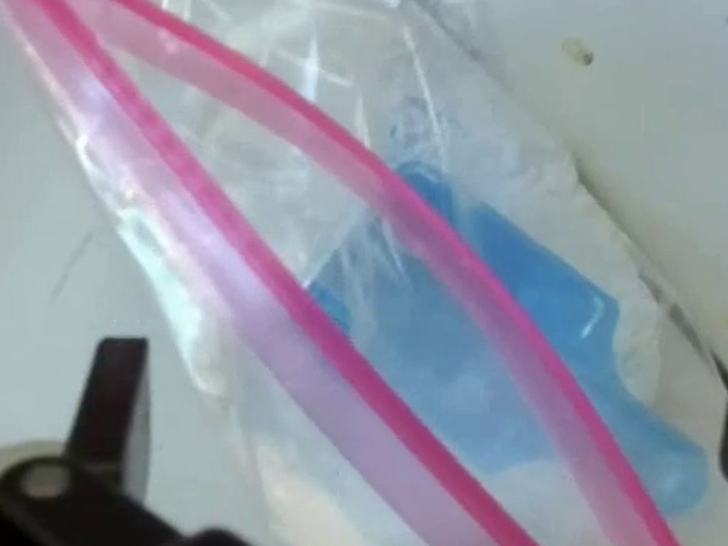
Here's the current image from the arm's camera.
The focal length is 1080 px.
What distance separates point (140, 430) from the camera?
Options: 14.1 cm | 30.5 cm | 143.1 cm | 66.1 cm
14.1 cm
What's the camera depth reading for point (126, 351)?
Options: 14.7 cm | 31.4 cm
14.7 cm
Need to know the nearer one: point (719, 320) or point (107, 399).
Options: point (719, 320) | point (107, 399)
point (107, 399)
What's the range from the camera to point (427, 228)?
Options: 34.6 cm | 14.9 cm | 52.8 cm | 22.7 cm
34.6 cm
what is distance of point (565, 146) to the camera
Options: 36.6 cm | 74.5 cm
36.6 cm
